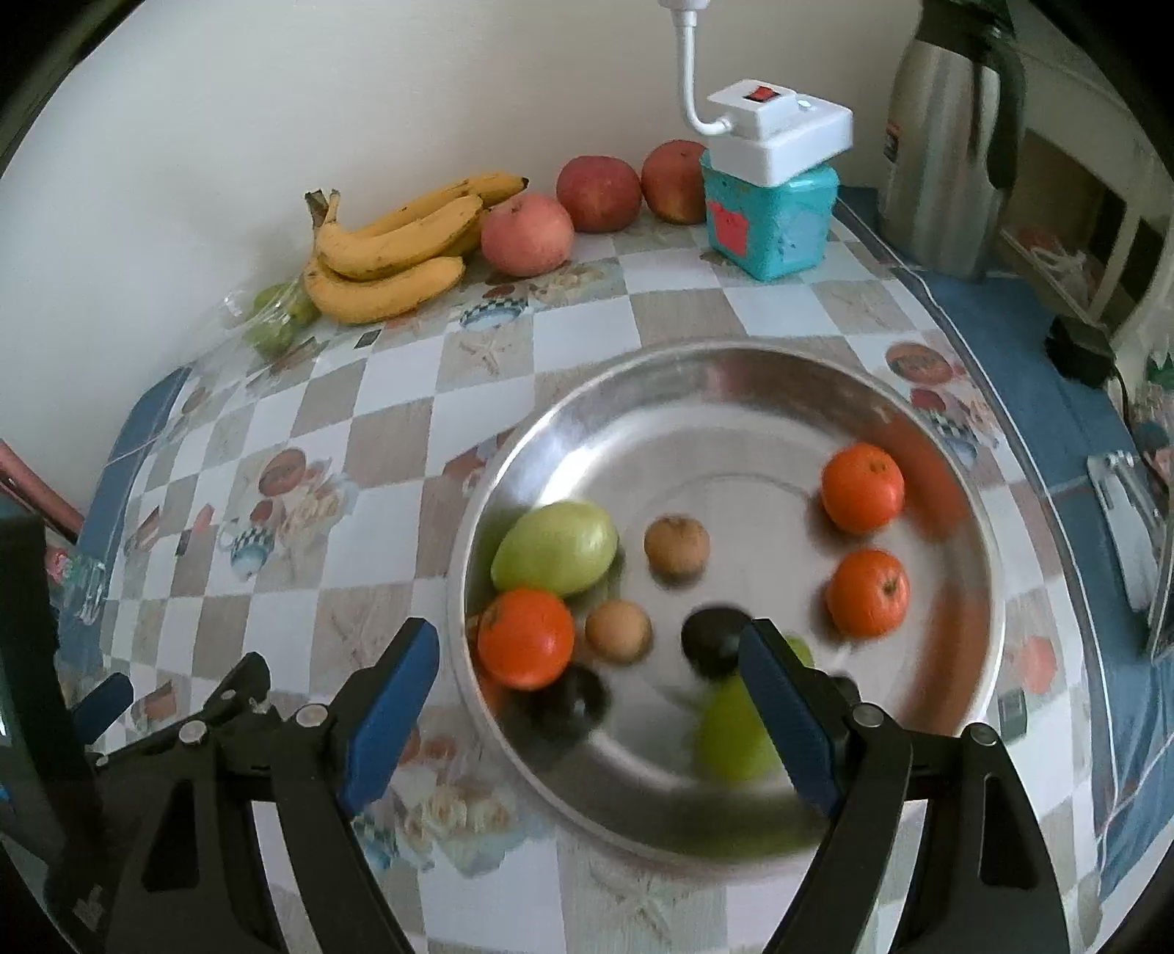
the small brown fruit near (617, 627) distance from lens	16.6 cm
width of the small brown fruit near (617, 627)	2.6 cm
